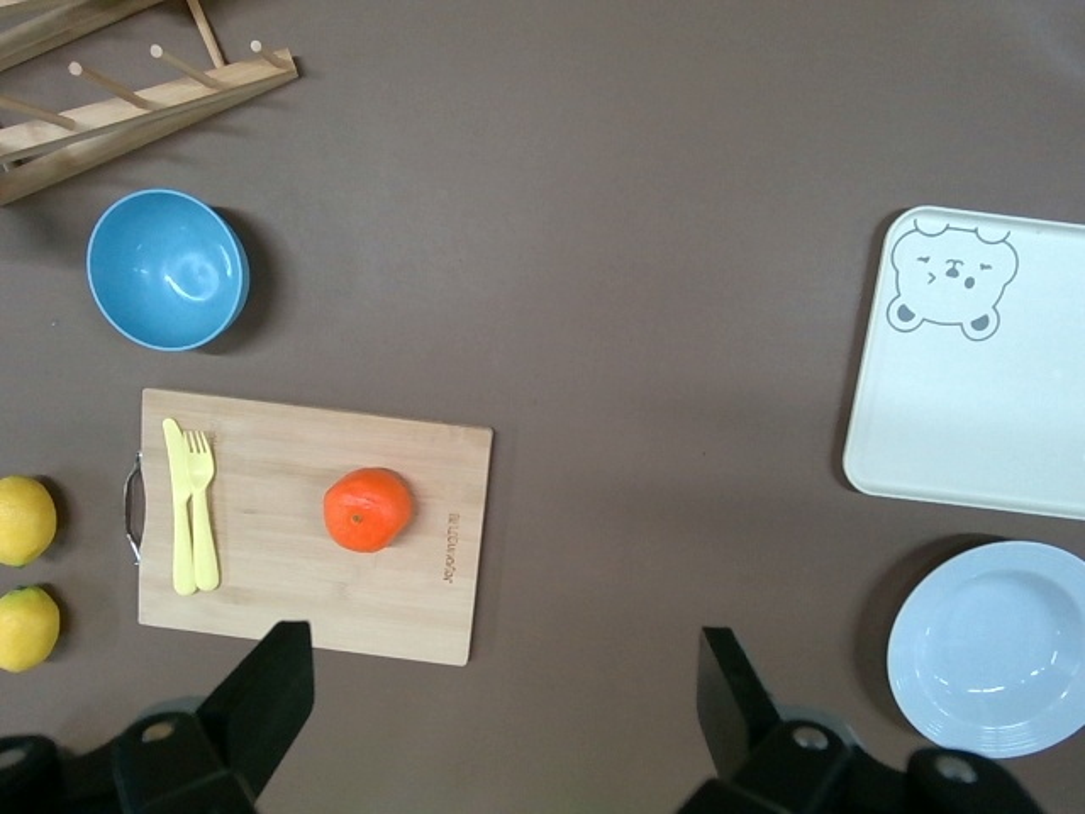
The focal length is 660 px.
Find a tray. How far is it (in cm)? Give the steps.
Location: (970, 390)
Edge pixels: (962, 503), (996, 215)
Size in the image = √((996 - 962)² + (503 - 215)²) = 290 px
True size ≈ 26.5 cm
Distance from the camera = focal length × true size / size in the image = 660 × 26.5 / 290 = 60.3 cm
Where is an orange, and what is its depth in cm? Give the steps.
Location: (367, 504)
Edge pixels: (335, 540), (399, 475)
Size in the image = √((399 - 335)² + (540 - 475)²) = 91 px
True size ≈ 7.8 cm
Distance from the camera = focal length × true size / size in the image = 660 × 7.8 / 91 = 56.6 cm
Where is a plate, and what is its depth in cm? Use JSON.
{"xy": [989, 635], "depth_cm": 63.5}
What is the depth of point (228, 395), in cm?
61.9
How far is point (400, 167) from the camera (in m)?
0.59
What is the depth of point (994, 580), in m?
0.62
